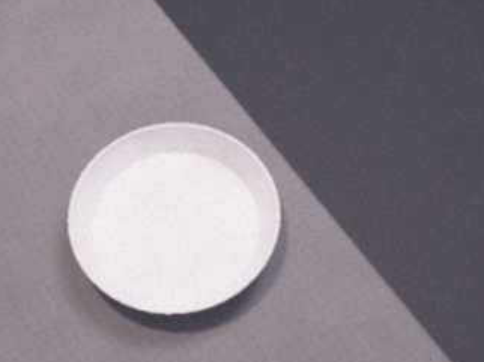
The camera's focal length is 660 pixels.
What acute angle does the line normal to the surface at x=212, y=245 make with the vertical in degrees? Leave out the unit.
0
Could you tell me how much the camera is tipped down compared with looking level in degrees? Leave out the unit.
61
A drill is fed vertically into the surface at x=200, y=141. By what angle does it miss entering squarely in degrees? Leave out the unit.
59
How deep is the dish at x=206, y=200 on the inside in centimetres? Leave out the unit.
2.1
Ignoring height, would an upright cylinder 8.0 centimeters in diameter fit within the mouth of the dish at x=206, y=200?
Yes.
